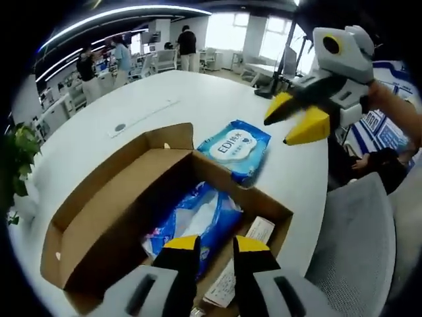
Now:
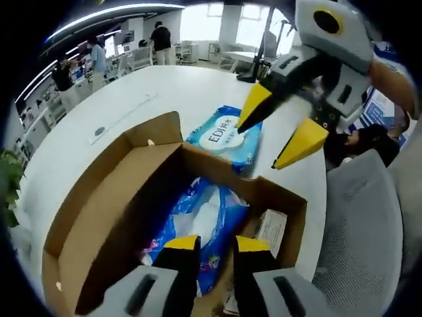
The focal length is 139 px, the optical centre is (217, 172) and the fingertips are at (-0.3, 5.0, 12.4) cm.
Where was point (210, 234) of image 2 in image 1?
[204, 229]
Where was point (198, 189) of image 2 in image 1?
[201, 192]
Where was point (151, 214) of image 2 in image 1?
[157, 206]
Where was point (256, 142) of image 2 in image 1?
[261, 157]
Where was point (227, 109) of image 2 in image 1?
[239, 123]
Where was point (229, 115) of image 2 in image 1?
[240, 129]
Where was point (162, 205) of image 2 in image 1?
[168, 200]
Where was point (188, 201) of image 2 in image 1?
[191, 200]
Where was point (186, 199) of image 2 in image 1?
[190, 199]
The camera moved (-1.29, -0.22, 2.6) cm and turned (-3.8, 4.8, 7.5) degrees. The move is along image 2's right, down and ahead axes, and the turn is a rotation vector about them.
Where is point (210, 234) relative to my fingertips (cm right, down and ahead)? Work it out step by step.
Match in image 1: (204, 229)
Lens distortion: small
Corrected for the turn = (204, 229) rotated by (3.8, -4.8, -7.5) degrees = (200, 221)
Parallax in y = 221 - 234 = -13 px
Pixels from centre = 221 - 172 = 49 px
Depth = (focal length · move down - pixels from centre · move ahead) / parallax = (139 · (-0.22) - 49 · 2.6) / (-13) = (-30.58 - 127.4) / (-13) = -157.98 / (-13) = 12.2 cm
Right of the camera ≈ -0.7 cm
Down from the camera ≈ 5.8 cm
Offset = (right, down, depth) - fingertips = (-0.7, 5.8, 12.2) - (-0.3, 5.0, 12.4) = (-0.4, 0.8, -0.2) cm
Is that point where the fingertips would close? yes
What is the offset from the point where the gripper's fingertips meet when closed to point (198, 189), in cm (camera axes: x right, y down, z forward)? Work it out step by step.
Match in image 1: (201, 192)
Lens distortion: small
Corrected for the turn = (201, 192) rotated by (3.8, -4.8, -7.5) degrees = (191, 186)
Parallax in x = 191 - 198 = -7 px, too small to triangulate
Depth by eye ≈ 16.6 cm
Right of the camera = (x - centre x) · depth / focal length = (198 - 217) · 16.6 / 139 = -2.3 cm
Down from the camera = (y - centre y) · depth / focal length = (189 - 172) · 16.6 / 139 = 2.0 cm
Offset = (right, down, depth) - fingertips = (-2.3, 2.0, 16.6) - (-0.3, 5.0, 12.4) = (-2.0, -3.0, 4.2) cm
Is that point where the fingertips would close? no
